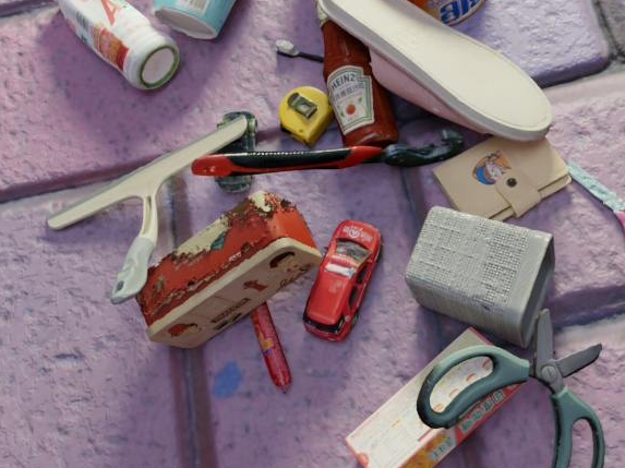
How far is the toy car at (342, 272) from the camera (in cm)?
96.3
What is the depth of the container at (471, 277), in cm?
91.6
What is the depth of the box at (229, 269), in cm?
94.9
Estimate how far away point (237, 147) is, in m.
1.037
